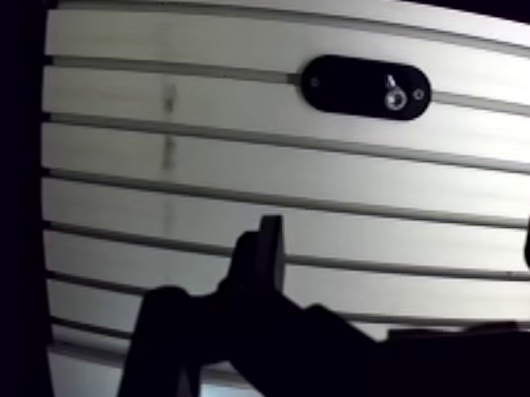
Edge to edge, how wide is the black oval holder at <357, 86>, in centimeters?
4.4 centimeters
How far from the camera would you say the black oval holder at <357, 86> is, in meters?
0.390 meters
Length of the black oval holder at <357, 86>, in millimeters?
103 millimeters
